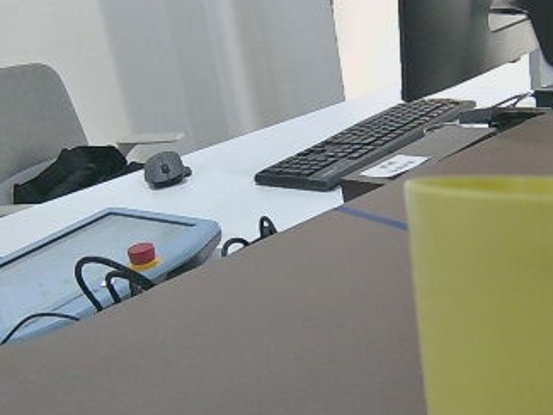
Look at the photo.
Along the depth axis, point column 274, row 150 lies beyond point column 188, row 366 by 82.7cm.
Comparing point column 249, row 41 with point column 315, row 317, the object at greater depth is point column 249, row 41.
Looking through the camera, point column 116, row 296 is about 70.9cm away.
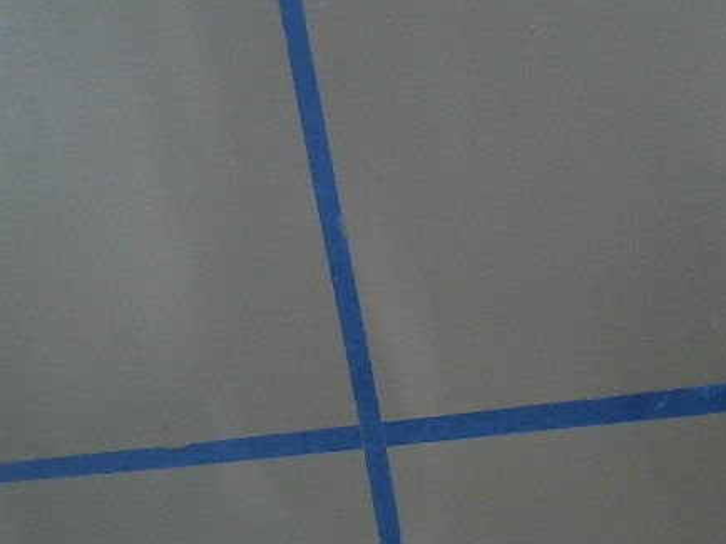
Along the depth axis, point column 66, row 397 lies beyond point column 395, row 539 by 5.8cm.
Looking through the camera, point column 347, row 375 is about 30.9cm away.
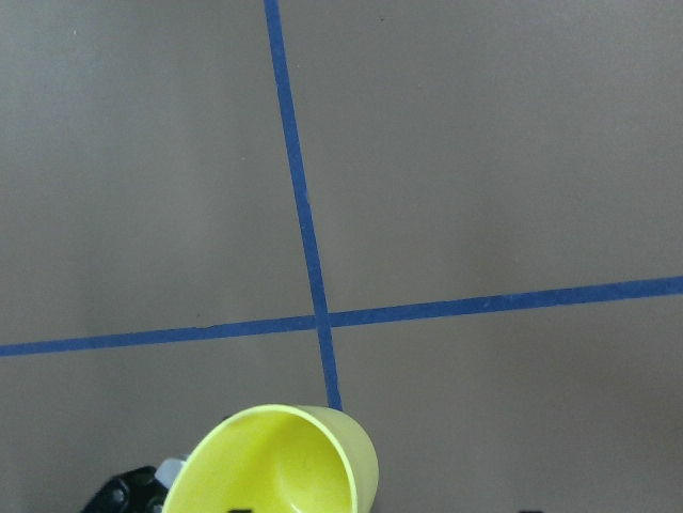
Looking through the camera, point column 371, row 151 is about 31.8cm away.
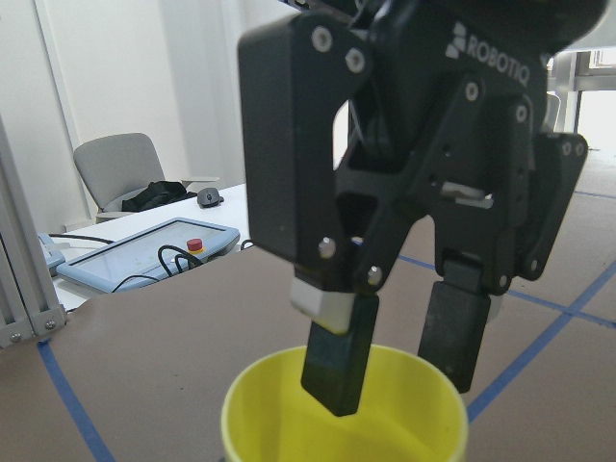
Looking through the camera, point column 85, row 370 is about 41.7cm away.
